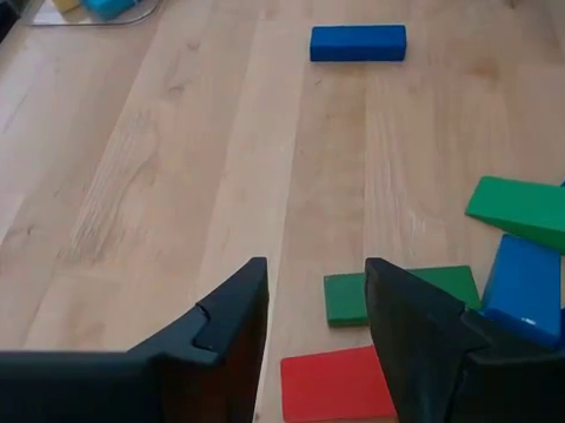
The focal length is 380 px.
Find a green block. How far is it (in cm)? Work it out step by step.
Pixel: (552, 215)
Edges: (536, 241), (544, 185)
Size in pixels = √((544 − 536)² + (241 − 185)²) = 57 px
Real size ≈ 3.1 cm
Depth = focal length × real size / size in pixels = 380 × 3.1 / 57 = 20.7 cm
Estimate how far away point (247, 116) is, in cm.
27.9
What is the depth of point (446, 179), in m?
0.234
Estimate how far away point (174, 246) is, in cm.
23.4
